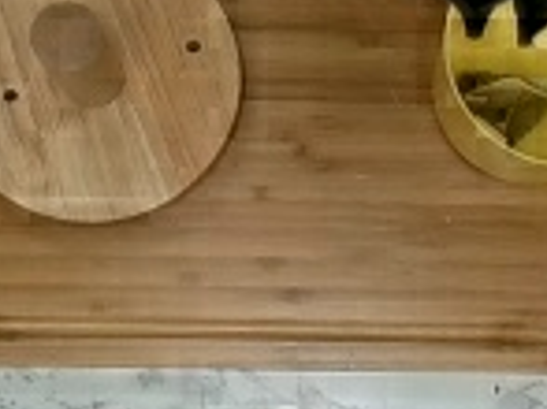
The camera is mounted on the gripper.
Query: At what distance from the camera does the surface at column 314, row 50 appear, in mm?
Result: 585 mm from the camera.
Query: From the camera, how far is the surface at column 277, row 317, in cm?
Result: Roughly 56.8 cm from the viewpoint.
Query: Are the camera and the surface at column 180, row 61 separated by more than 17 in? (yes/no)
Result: Yes.
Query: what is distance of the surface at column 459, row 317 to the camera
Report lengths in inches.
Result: I'd estimate 22.4 in.
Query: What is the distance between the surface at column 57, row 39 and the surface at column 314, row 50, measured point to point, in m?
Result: About 0.145 m.
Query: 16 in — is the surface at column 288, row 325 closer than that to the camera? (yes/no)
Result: No.
